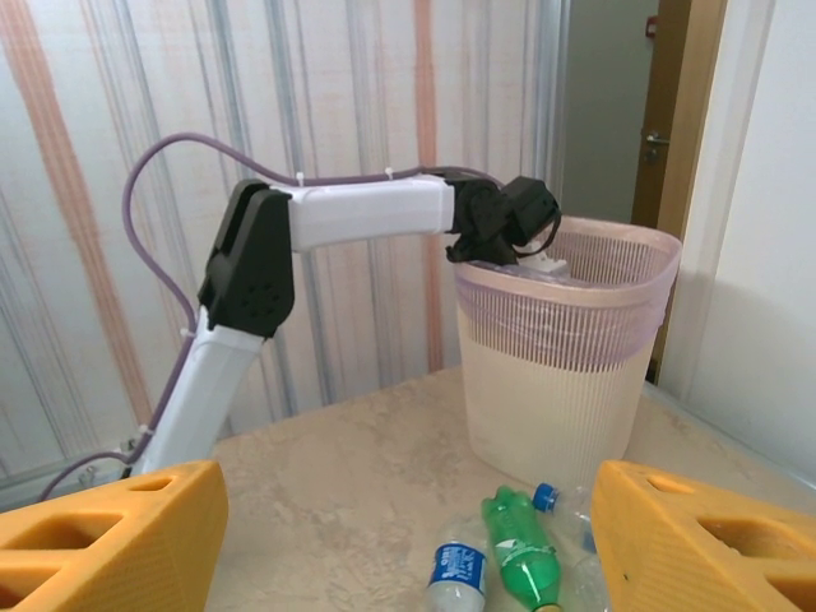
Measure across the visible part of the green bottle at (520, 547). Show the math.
True size ≈ 5.8 cm
Edges: (495, 556), (547, 538)
Size in the image = sqrt((547 - 495)^2 + (556 - 538)^2) = 55 px
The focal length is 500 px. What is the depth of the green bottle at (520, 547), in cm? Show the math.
Depth = focal length * true size / size in the image = 500 * 5.8 / 55 = 52.7 cm
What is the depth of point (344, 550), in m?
0.59
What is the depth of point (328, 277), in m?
0.85
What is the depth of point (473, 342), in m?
0.62
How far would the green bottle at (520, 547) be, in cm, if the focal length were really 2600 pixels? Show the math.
Depth = focal length * true size / size in the image = 2600 * 5.8 / 55 = 274.2 cm
